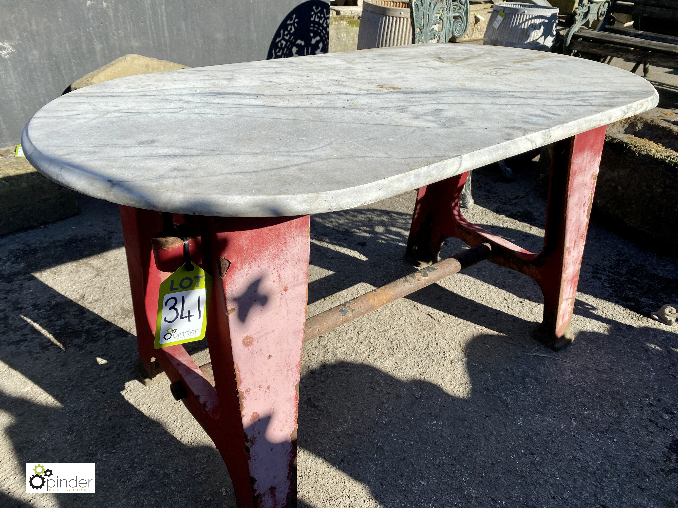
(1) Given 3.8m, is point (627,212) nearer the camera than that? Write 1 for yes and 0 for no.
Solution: 1
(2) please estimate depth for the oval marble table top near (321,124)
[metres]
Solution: Around 1.128m
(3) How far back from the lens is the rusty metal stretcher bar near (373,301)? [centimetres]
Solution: Around 147.8cm
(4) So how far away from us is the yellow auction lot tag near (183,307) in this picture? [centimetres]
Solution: Around 103.7cm
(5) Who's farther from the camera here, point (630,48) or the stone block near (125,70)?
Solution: Point (630,48)
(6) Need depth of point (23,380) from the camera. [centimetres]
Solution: Around 150.6cm
